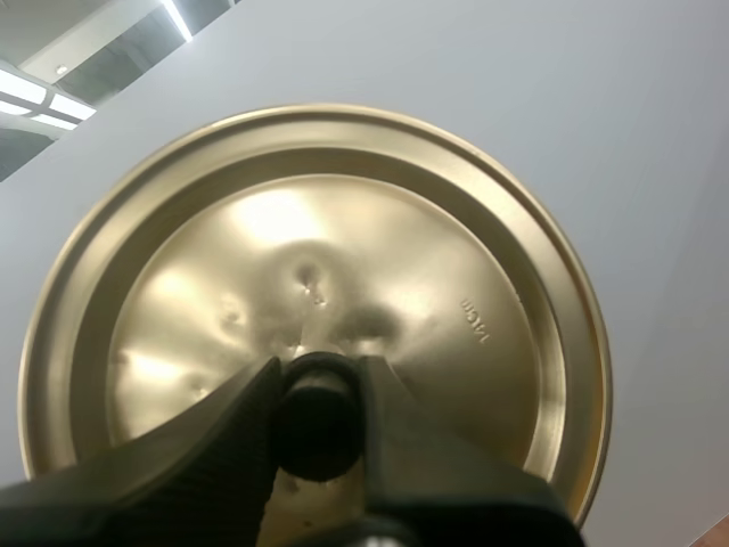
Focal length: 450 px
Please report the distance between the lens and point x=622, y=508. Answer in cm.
Roughly 53.1cm
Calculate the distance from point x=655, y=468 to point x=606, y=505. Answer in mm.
Roughly 74mm
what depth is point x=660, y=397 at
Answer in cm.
Roughly 50.5cm
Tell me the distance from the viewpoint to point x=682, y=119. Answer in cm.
Roughly 43.0cm
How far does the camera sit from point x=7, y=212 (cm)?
Roughly 33.5cm
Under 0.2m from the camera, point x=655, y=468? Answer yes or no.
No
